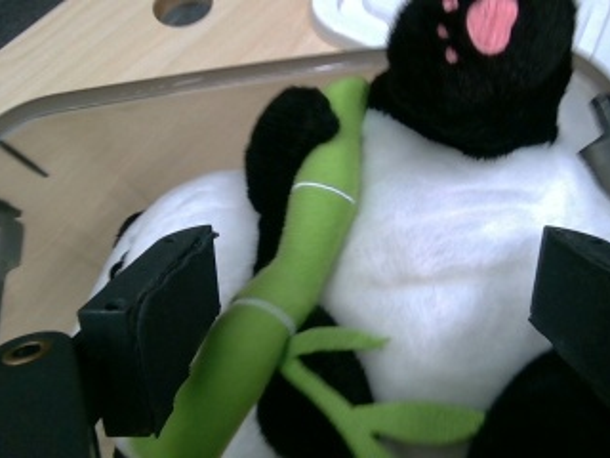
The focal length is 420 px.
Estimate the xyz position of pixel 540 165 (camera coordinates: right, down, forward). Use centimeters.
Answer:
(8.2, -2.2, 13.7)

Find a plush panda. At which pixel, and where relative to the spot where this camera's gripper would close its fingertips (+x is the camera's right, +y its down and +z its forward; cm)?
(467,249), offset (3.3, 0.4, 1.8)

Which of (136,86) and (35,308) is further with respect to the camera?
(35,308)

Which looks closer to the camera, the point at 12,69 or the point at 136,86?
the point at 136,86

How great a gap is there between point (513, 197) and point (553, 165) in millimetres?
21

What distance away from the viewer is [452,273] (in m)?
0.127

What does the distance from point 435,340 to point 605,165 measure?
0.307 feet

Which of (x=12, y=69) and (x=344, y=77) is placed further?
(x=12, y=69)

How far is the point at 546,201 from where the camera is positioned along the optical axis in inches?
5.02

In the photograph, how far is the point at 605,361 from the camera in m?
0.068

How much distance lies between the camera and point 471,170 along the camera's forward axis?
13.9cm

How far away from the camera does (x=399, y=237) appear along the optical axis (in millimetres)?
133

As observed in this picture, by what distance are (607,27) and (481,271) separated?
306 millimetres

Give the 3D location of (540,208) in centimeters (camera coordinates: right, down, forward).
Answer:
(7.5, -0.6, 12.5)

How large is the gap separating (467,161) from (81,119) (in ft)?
0.467

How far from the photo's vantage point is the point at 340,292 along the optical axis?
13.3 cm

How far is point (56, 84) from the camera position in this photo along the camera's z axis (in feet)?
1.092

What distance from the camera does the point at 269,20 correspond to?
0.341m
